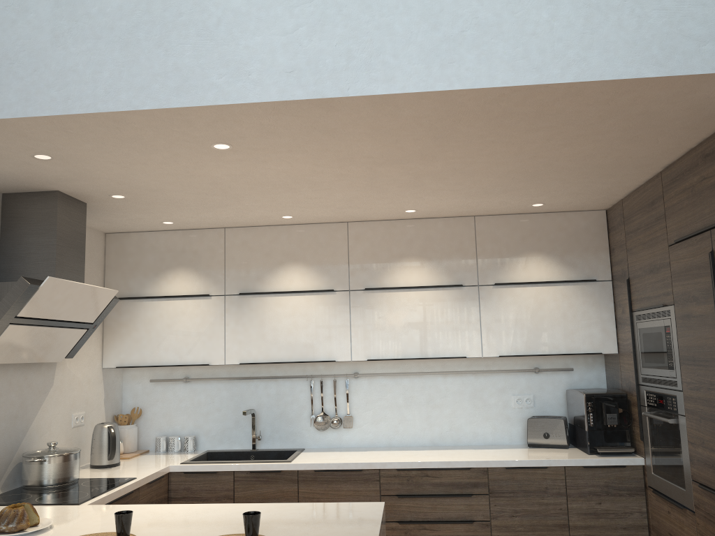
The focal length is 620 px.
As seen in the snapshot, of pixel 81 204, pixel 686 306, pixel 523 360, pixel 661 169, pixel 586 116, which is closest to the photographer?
pixel 586 116

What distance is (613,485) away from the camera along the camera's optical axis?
362cm

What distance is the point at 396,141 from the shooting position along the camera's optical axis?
265 centimetres

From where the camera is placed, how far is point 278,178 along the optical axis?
315 centimetres

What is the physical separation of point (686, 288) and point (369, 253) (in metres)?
1.95

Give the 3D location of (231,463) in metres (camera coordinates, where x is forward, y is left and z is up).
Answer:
(3.84, 0.78, -1.21)

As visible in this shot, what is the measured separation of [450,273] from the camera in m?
4.13

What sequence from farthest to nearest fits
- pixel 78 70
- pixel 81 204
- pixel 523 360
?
pixel 523 360
pixel 81 204
pixel 78 70

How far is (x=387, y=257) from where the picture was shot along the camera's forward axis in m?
4.19

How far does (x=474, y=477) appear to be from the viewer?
146 inches

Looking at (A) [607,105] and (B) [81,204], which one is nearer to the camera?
(A) [607,105]

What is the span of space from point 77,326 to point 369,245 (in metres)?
1.87

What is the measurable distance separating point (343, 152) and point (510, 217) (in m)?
1.76

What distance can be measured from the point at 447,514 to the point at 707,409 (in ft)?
5.24

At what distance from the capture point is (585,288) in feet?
13.3

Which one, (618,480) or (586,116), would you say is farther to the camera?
(618,480)

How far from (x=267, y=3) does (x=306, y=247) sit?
2162 mm

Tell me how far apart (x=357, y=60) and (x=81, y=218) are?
6.76ft

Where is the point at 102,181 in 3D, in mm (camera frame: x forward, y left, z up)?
(3118, 1285, 434)

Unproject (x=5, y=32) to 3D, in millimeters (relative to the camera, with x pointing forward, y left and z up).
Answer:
(2319, 1317, 883)

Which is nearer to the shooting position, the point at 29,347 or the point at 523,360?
the point at 29,347

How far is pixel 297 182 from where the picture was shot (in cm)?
324

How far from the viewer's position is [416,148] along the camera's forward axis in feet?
9.02
